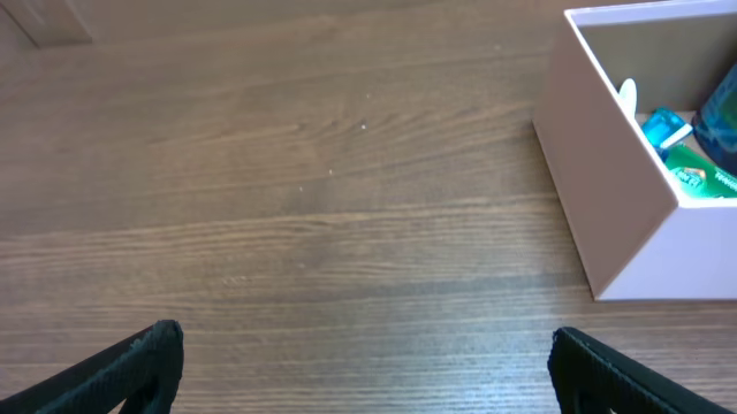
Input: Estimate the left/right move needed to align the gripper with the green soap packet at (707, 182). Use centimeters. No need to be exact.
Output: About 23 cm right.
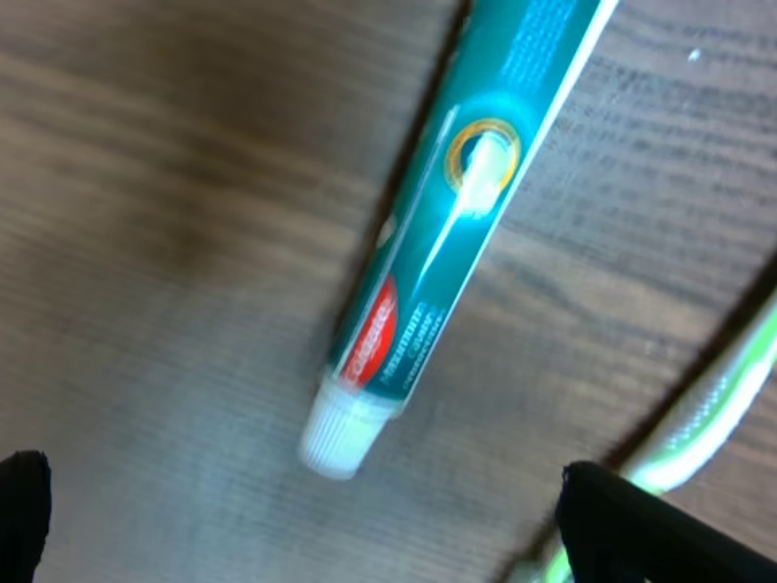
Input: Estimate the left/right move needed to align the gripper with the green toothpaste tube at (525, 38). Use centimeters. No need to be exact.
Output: About 4 cm right.
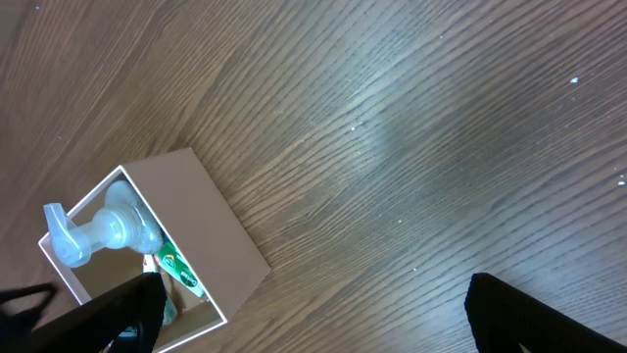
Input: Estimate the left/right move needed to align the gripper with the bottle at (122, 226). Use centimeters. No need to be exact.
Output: About 18 cm left.
